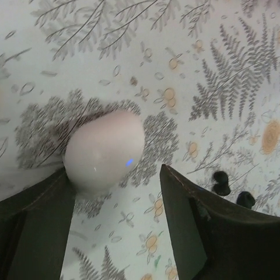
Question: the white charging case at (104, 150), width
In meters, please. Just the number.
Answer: 0.056

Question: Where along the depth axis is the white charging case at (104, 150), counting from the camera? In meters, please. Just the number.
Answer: 0.127

